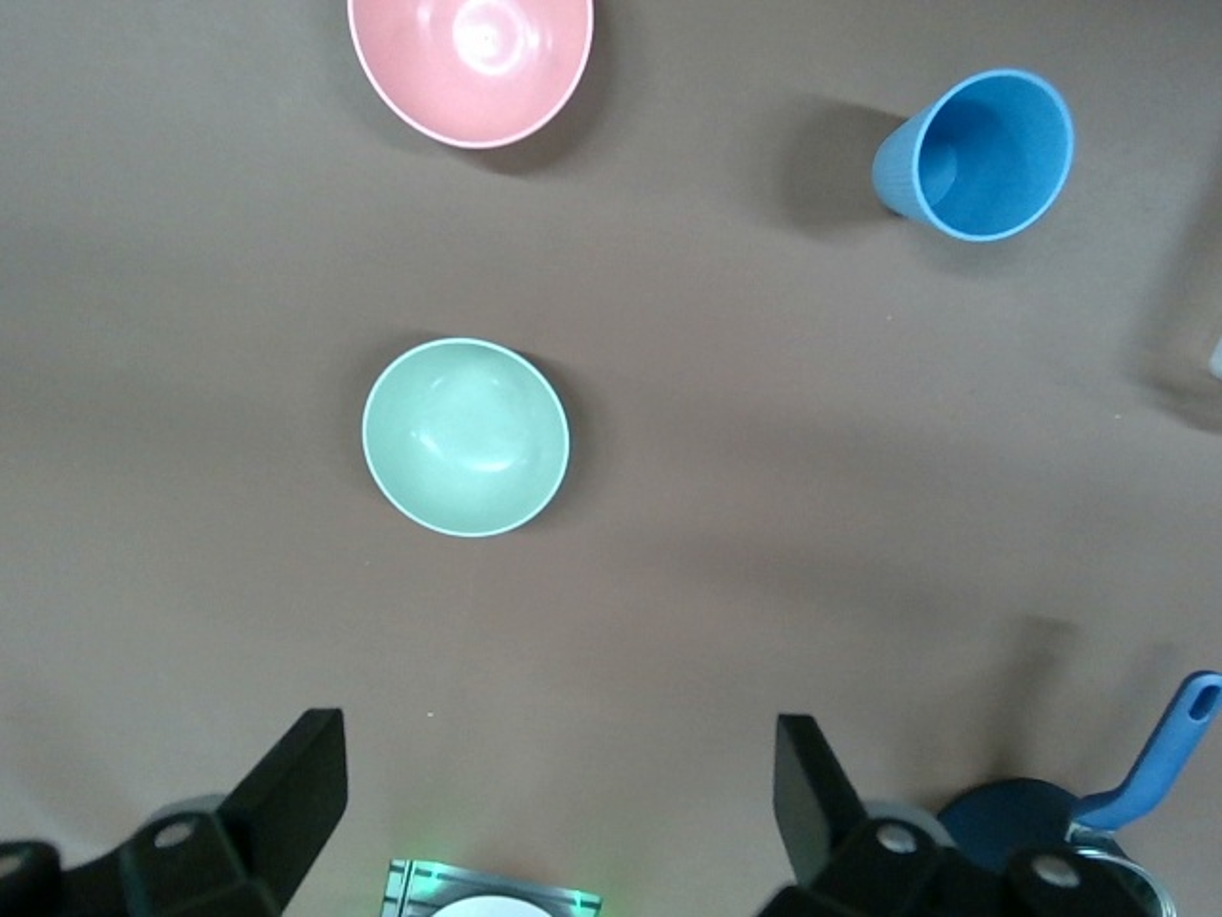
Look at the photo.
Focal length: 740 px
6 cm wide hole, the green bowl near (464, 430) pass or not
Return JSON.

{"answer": false}

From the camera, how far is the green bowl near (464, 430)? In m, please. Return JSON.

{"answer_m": 0.533}

